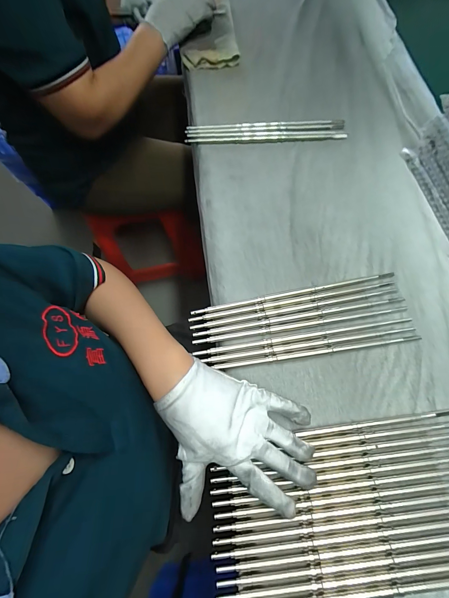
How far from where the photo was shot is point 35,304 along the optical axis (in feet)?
0.73

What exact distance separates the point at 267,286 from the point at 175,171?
541mm

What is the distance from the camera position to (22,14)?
0.37m

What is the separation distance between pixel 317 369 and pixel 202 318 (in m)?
0.15

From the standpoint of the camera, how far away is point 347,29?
21.59 inches

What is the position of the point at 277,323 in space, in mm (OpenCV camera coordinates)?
(63, 30, 335)

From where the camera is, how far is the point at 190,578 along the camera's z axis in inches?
26.99

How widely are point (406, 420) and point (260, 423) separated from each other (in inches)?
6.28

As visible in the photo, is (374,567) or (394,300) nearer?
(374,567)

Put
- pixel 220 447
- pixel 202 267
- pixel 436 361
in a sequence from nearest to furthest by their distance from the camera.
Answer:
pixel 220 447 → pixel 436 361 → pixel 202 267

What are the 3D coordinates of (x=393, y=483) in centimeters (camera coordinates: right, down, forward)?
(16.4, 18.2, 27.6)

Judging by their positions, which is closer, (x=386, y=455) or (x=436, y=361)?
(x=386, y=455)

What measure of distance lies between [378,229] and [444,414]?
0.24 meters

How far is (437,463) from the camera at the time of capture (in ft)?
0.94

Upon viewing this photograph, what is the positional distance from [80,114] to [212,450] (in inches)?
22.55

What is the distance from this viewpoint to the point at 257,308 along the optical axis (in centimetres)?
34.1

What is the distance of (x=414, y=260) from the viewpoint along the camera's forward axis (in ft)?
1.24

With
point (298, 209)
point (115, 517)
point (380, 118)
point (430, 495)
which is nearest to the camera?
point (115, 517)

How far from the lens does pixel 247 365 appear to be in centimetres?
31.8

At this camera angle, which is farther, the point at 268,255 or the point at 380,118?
the point at 380,118

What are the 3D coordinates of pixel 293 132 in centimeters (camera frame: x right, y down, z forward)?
(11.2, -27.6, 46.4)

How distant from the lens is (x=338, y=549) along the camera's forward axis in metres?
0.25

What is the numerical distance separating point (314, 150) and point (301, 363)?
13.76 inches
